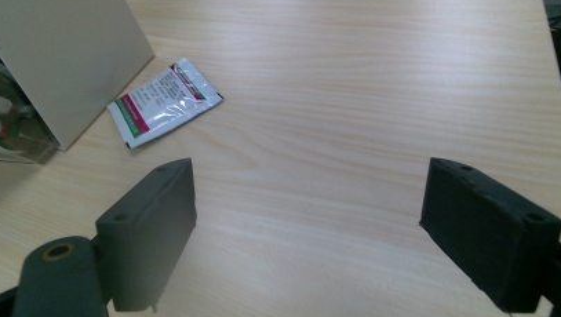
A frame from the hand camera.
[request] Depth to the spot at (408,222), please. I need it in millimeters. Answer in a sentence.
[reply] From where the picture was taken, the spot at (408,222) is about 174 mm away.
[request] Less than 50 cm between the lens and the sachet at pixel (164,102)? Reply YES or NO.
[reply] YES
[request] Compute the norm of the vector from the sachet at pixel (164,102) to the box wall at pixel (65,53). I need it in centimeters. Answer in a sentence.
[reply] Between the sachet at pixel (164,102) and the box wall at pixel (65,53), the distance is 7.6 cm.
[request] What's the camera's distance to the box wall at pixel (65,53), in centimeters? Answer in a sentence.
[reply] Relative to the camera, the box wall at pixel (65,53) sits at a depth of 22.1 cm.
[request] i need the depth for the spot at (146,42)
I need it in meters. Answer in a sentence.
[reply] The camera sees the spot at (146,42) at a depth of 0.287 m.
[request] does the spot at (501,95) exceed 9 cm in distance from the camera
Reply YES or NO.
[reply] YES
